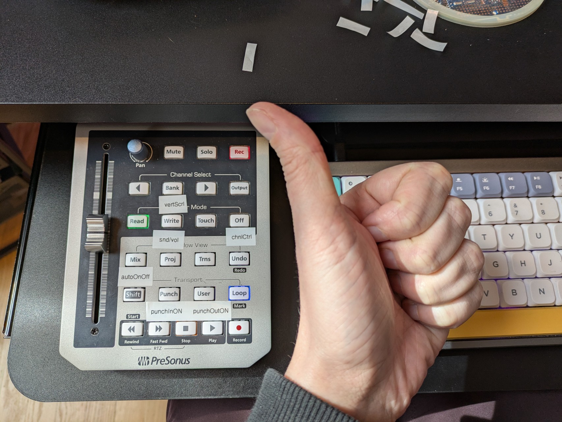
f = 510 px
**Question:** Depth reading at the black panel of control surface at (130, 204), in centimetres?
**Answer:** 33.4cm

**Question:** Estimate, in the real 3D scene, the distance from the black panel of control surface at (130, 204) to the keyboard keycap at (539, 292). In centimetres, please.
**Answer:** 28.1cm

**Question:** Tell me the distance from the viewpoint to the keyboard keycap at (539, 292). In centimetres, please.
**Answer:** 35.1cm

